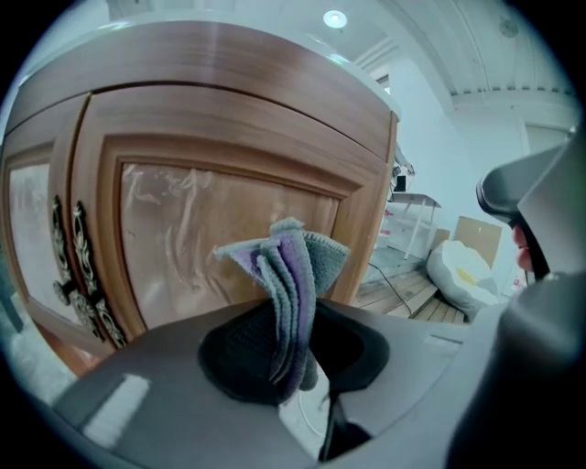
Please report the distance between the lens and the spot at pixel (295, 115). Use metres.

0.080

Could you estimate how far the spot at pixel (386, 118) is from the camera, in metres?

0.113

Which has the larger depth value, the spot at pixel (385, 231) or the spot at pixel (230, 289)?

spot at pixel (385, 231)

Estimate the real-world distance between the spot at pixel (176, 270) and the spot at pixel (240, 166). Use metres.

0.090

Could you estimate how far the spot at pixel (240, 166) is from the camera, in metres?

0.081

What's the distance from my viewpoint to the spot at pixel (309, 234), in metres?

0.095

